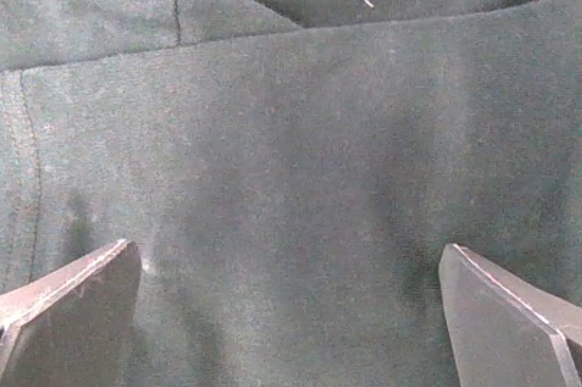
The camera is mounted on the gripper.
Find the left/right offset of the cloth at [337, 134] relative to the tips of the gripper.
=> 0.014 meters right
